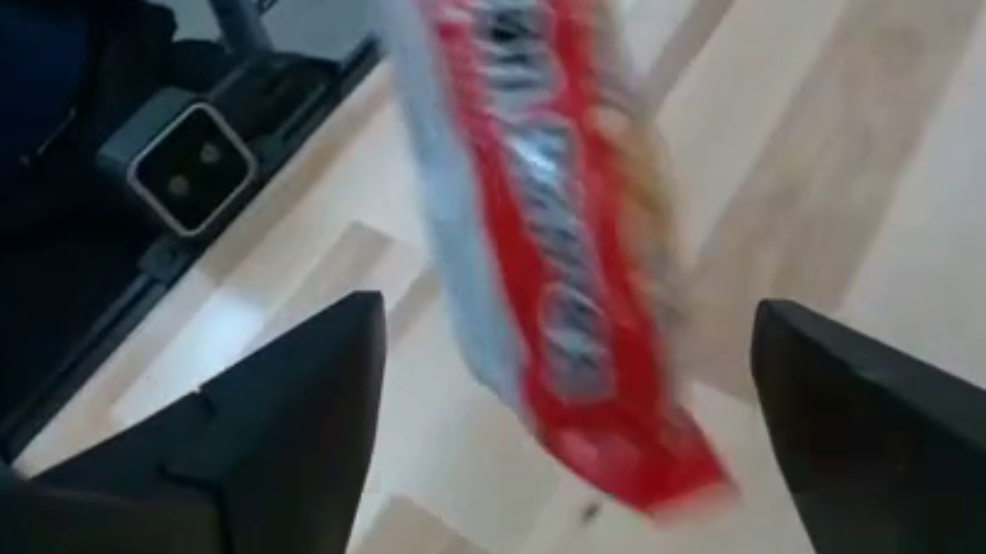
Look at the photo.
Q: lateral offset of the packet at <533, 140> from the end effector's fingertips. Answer in millimeters.

left: 6 millimetres

What vertical offset, in the gripper frame, lies between the packet at <533, 140> and the gripper's approach axis (millimeters)?

up: 26 millimetres

How far into the scene is the packet at <533, 140>, counting from the camera (millimeters)?

105 millimetres

